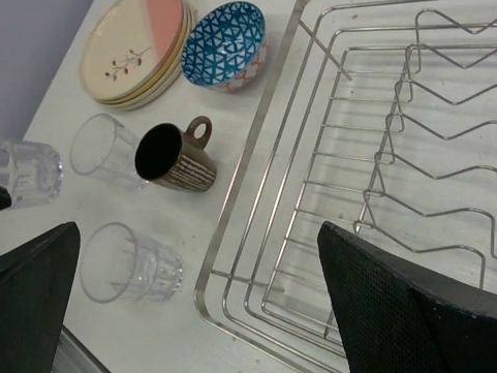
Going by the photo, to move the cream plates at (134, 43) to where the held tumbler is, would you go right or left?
left
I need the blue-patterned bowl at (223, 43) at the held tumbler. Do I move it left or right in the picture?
left
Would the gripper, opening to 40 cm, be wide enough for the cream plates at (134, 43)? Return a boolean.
true
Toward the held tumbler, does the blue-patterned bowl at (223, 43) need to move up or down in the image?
down
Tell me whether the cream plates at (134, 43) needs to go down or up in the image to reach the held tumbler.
down
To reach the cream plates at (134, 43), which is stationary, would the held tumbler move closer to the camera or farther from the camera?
farther
